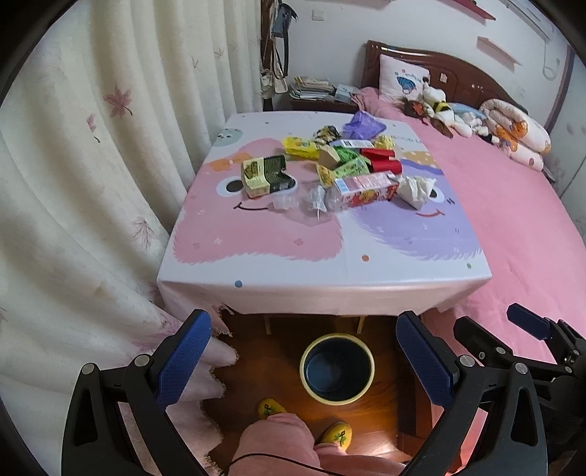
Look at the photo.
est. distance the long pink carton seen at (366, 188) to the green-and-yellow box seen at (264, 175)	8 inches
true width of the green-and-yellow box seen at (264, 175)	4 inches
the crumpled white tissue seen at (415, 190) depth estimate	16 inches
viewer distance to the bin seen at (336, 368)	29 inches
